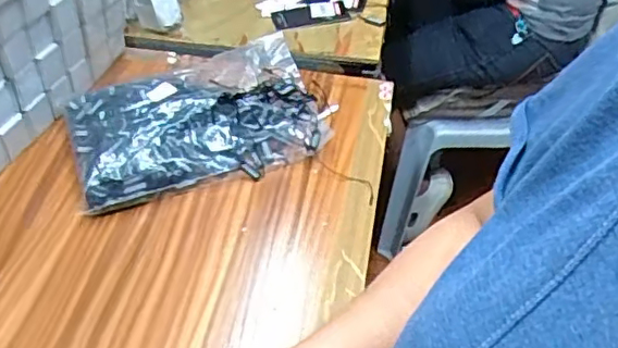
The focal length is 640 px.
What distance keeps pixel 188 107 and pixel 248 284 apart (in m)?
0.219

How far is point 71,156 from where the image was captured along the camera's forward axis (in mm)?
711

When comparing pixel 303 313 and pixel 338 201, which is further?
pixel 338 201

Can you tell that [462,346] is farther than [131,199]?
No

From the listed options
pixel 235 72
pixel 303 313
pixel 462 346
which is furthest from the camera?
pixel 235 72

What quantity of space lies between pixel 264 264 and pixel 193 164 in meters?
0.143

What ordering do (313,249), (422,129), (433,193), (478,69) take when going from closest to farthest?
(313,249), (478,69), (422,129), (433,193)

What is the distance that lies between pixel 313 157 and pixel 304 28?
0.259 meters

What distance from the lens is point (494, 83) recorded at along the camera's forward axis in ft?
4.528

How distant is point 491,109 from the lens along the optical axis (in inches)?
59.21

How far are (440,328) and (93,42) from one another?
0.683 m

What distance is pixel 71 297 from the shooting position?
0.610 metres

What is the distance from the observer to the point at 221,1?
3.176 feet

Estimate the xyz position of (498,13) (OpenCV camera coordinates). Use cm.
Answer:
(39.0, -32.9, 132.1)

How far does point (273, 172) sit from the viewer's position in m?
0.726

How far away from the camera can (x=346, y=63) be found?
0.861 meters

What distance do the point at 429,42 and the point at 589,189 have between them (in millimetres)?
1190

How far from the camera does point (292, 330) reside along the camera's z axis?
0.580 metres

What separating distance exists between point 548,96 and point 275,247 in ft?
1.212

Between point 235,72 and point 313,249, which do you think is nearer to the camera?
point 313,249

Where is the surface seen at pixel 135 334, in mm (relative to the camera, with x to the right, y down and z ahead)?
(-156, 144, 578)

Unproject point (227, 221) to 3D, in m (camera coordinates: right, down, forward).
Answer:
(-0.085, 0.050, 0.676)

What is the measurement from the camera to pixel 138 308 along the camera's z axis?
598mm
